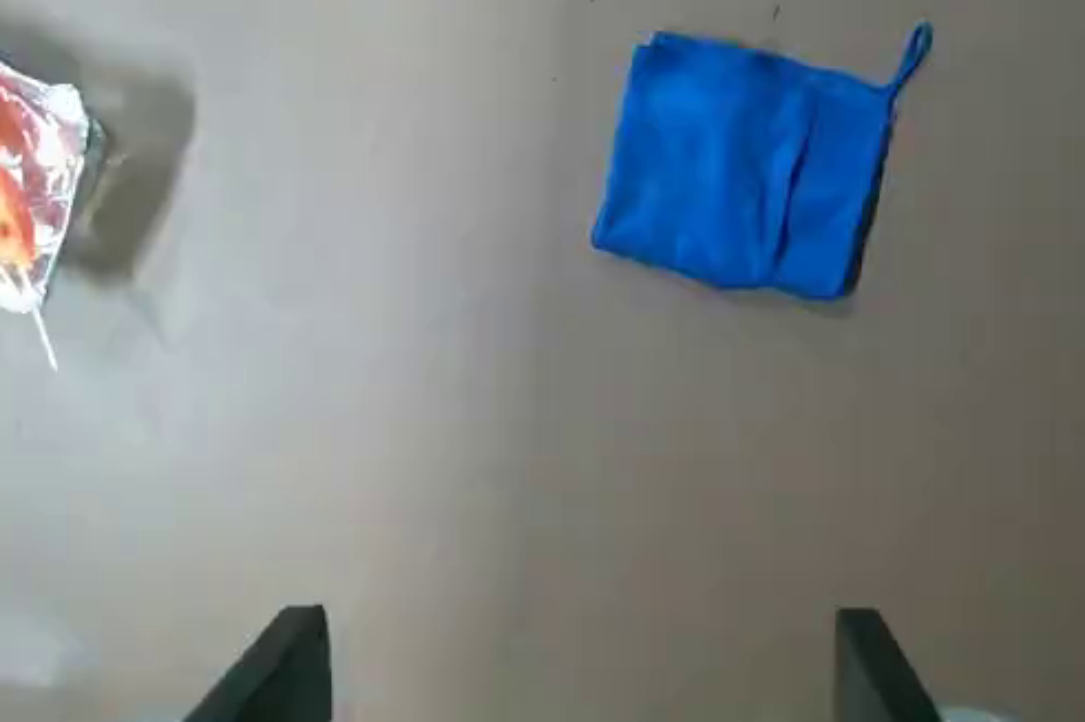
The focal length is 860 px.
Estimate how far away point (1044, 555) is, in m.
0.598
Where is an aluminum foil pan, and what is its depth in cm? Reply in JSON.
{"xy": [45, 126], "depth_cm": 57.2}
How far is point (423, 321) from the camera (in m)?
0.590
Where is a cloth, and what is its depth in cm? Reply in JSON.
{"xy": [748, 149], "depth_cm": 54.7}
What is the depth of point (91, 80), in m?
0.572
